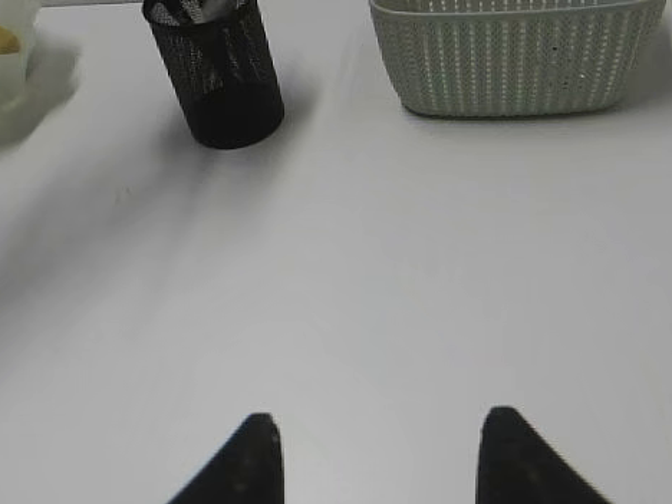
Someone directly in front of the camera, looking back at it, wants to face the basket at (516, 58). Should they turn left or right? Left
Pulling the pen holder at (220, 72) toward the side edge of the photo it's closest to: left or right? Left
